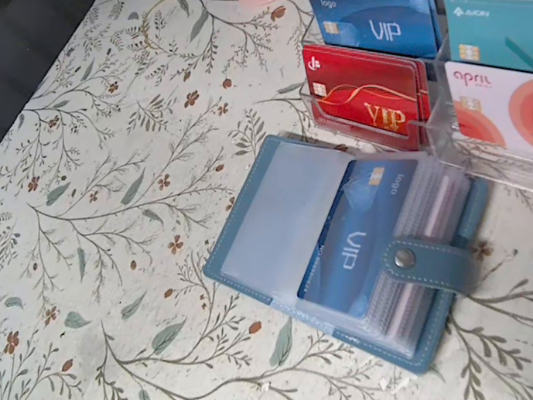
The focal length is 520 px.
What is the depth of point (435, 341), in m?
0.260
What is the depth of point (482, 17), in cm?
25.5
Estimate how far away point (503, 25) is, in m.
0.249
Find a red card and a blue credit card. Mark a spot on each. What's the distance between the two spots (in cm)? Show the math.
Red card: at (367, 87), depth ≈ 31.3 cm
Blue credit card: at (377, 19), depth ≈ 30.3 cm
Offset in the image plane ≈ 3.6 cm
Depth offset = 31.3 - 30.3 = 1.0 cm
Total distance = √(offset in the image plane² + depth offset²) = √(3.6² + 1.0²) = 3.7 cm
